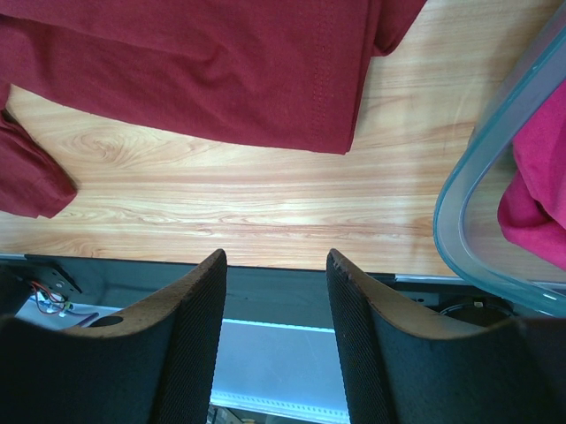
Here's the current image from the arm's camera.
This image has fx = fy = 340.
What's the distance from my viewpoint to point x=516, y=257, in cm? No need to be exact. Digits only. 29
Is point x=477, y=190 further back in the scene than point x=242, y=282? no
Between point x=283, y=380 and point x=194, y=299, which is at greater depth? point x=283, y=380
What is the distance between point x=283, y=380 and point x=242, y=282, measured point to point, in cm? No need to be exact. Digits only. 31
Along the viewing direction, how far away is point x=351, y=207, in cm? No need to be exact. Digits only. 29
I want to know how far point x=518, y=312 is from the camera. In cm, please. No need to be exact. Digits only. 33
